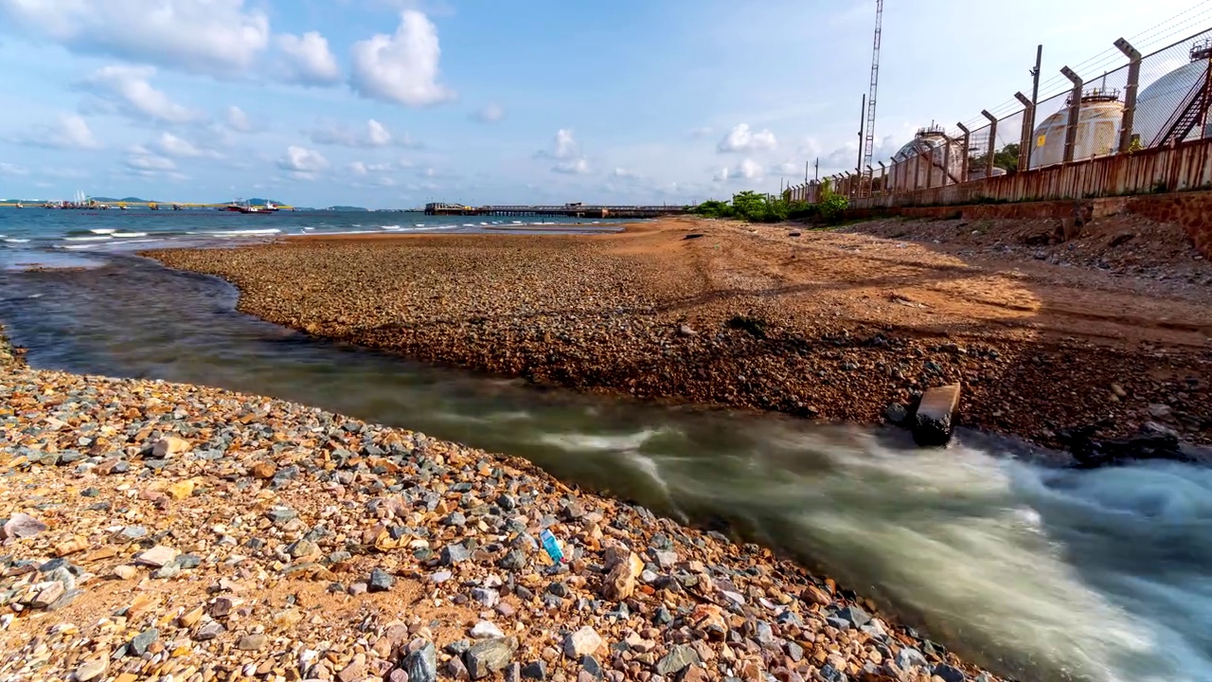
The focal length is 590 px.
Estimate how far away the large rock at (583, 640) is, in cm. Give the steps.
Endpoints: (565, 654), (598, 633)
Physical span ≈ 19.3 cm
Apparent span = √((598 − 565)² + (654 − 633)²) = 39 px
Depth = focal length × physical span ÷ apparent span = 590 × 19.3 ÷ 39 = 292.0 cm
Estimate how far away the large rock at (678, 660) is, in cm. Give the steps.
Endpoints: (655, 670), (697, 653)
Physical span ≈ 22.1 cm
Apparent span = √((697 − 655)² + (670 − 653)²) = 45 px
Depth = focal length × physical span ÷ apparent span = 590 × 22.1 ÷ 45 = 289.8 cm
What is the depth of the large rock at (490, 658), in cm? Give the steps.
Endpoints: (465, 665), (517, 643)
Physical span ≈ 26.0 cm
Apparent span = √((517 − 465)² + (665 − 643)²) = 56 px
Depth = focal length × physical span ÷ apparent span = 590 × 26.0 ÷ 56 = 273.9 cm
